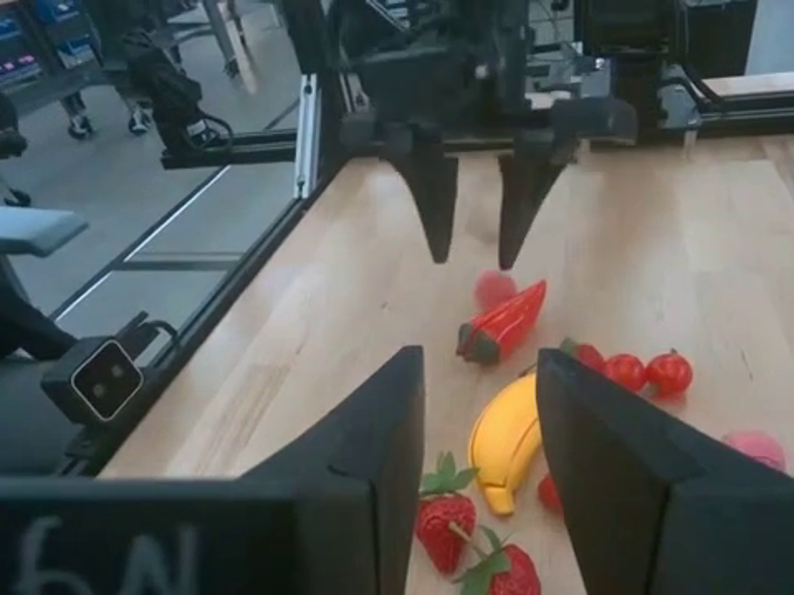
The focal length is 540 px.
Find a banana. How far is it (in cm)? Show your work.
Position in the image: (507, 432)
Edges: (483, 494), (532, 375)
Apparent span = sqrt((532 - 483)**2 + (494 - 375)**2) = 129 px
Physical span ~ 7.3 cm
Distance = focal length * physical span / apparent span = 540 * 7.3 / 129 = 30.6 cm
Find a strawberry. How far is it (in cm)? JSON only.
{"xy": [444, 506], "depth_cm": 26.0}
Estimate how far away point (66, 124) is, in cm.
456.5
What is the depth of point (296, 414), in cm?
36.5
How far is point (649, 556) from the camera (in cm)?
6.4
